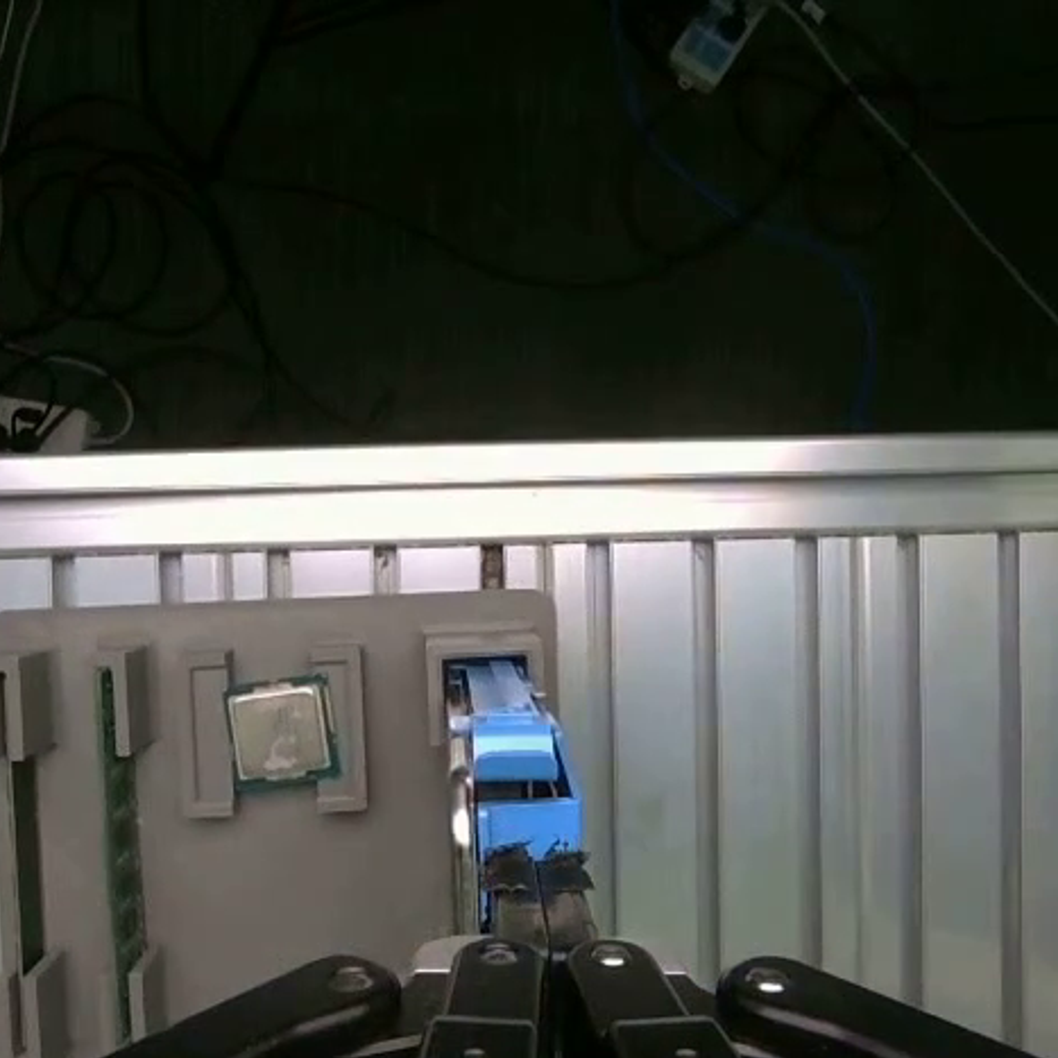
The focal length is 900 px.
Operator: If the arm must grab whichever item is horizontally nearer the left edge of the image, which does it take, the processor chip seen at (282, 732) or the disk?
Robot: the processor chip
Operator: Tap the disk on its side nearest the processor chip seen at (282, 732). Does it scoot left or right as the camera sees it?
Robot: right
Operator: Which of the disk or the processor chip seen at (282, 732) could the wrist camera touch with a longer straight move?
Robot: the processor chip
